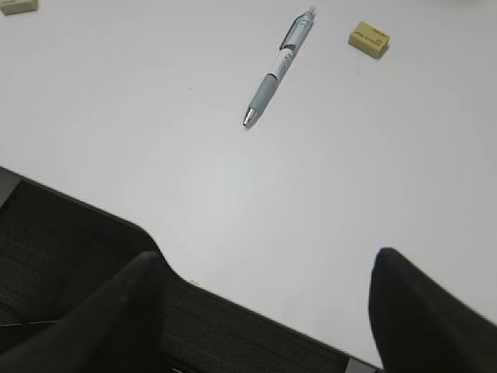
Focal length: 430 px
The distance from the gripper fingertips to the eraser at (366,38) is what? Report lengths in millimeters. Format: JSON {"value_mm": 334}
